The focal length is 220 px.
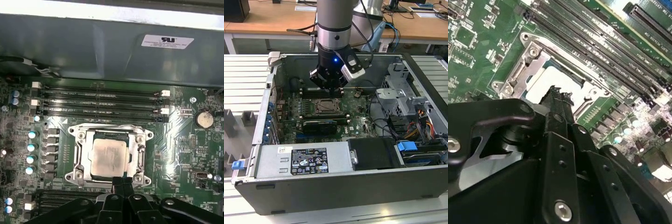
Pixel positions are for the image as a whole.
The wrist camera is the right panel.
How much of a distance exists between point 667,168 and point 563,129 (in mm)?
173

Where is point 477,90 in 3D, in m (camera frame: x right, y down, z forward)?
(-0.084, -0.021, 0.218)

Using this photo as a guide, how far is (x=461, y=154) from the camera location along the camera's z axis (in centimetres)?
6.6

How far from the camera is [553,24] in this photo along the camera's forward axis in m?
0.186

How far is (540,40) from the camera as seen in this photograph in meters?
0.192

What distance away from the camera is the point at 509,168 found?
78mm

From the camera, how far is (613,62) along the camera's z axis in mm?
205

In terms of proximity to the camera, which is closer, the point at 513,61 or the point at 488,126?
the point at 488,126

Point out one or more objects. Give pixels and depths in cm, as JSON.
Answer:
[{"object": "cpu cover", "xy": [520, 67], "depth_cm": 19.9}]

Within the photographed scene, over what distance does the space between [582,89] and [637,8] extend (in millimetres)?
79

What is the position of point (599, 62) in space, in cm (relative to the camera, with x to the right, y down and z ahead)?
(3.6, -4.4, 20.5)

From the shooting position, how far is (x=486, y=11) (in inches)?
7.12

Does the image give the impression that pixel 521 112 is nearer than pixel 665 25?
Yes

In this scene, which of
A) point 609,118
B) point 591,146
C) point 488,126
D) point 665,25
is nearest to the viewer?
point 488,126

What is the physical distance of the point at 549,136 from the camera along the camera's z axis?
9.7 centimetres

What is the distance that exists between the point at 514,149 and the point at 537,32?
0.395 feet

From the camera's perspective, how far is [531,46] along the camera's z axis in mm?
192
